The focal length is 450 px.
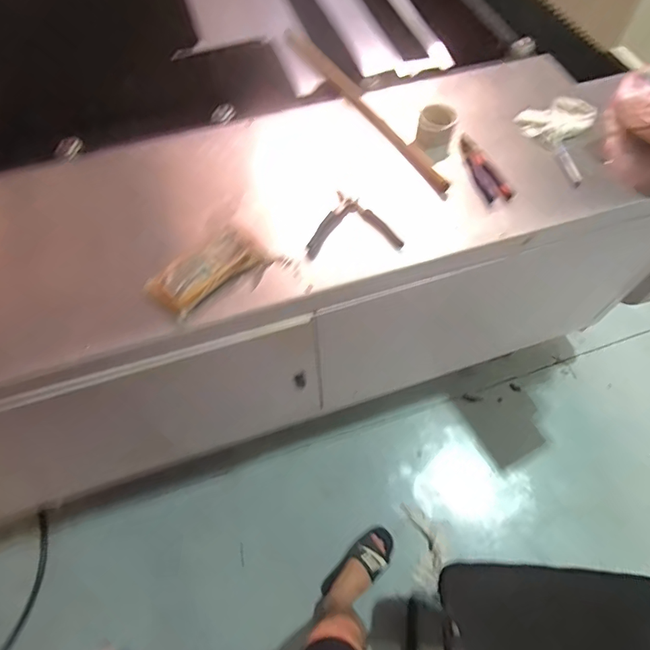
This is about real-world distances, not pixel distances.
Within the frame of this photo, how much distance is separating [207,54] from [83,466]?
3.494 feet

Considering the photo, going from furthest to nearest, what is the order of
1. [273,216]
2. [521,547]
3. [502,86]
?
[521,547] > [502,86] > [273,216]

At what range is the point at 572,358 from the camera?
1.602 m

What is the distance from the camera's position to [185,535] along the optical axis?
4.584ft

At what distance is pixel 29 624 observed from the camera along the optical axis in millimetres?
1215

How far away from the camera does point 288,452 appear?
1493mm

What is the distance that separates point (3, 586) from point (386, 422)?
1.280 meters

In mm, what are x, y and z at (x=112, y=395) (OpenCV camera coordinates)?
(-439, 145, 931)

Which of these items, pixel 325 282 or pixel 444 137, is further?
pixel 444 137

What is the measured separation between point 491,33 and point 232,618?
1772mm

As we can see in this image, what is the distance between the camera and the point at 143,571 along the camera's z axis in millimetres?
1341

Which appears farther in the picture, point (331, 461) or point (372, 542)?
point (331, 461)

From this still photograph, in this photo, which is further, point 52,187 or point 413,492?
point 413,492

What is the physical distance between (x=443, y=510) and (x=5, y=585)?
1.360m

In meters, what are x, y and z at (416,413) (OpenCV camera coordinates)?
(0.312, 0.299, 1.510)

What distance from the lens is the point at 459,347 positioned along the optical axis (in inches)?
48.33

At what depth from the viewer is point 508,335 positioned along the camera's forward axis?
4.165 feet

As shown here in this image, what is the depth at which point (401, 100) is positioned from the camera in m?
1.028

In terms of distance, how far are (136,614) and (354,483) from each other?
727 millimetres

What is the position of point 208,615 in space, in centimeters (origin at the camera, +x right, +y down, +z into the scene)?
(-34.0, 84.8, 131.2)

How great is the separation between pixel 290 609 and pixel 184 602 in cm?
31.4

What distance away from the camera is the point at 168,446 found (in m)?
1.140

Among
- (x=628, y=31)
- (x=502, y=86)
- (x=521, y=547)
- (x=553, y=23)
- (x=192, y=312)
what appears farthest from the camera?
(x=628, y=31)
